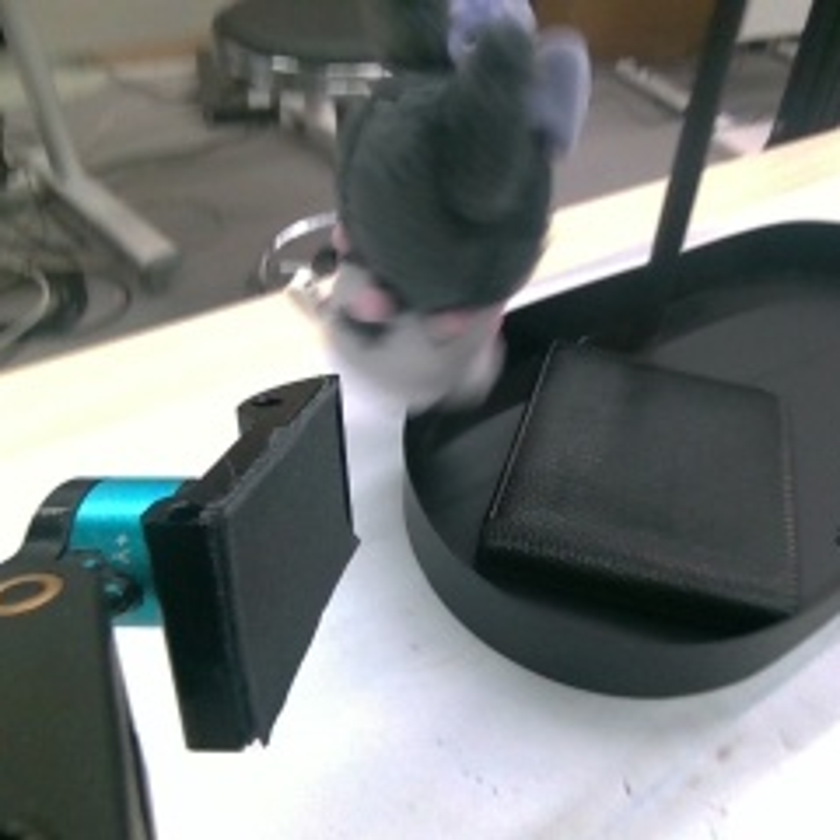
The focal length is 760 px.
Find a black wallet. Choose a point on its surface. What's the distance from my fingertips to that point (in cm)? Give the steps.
Where the fingertips would meet: at (597, 470), depth ~ 11.4 cm
Black wallet: at (638, 523), depth ~ 24.3 cm
Ahead = object depth - fingertip depth = 24.3 - 11.4 = 12.9 cm
Right of the fingertips ~ 2.4 cm
Down from the fingertips ~ 2.5 cm
Straight-line distance = sqrt(ahead**2 + right**2 + down**2) = sqrt(12.9**2 + 2.4**2 + 2.5**2) = 13.4 cm
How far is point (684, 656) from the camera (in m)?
0.201
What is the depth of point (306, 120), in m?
1.864
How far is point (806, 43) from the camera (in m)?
1.233
